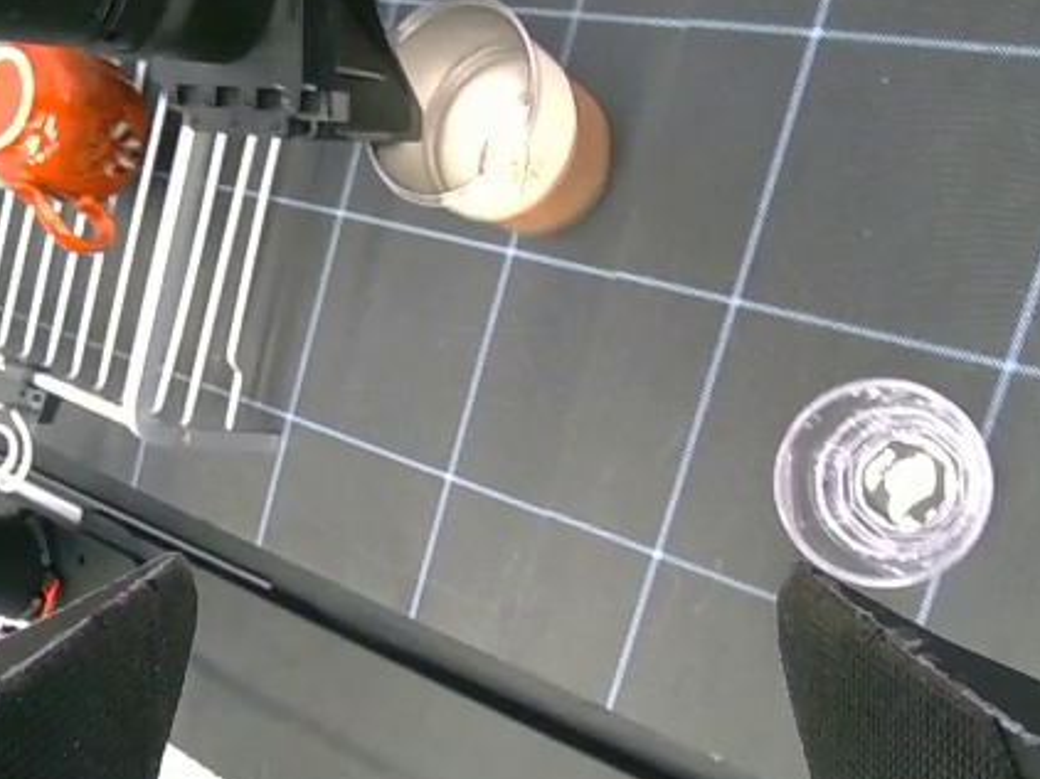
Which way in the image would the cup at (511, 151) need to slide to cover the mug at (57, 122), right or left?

left

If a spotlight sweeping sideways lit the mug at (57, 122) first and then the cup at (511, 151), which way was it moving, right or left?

right

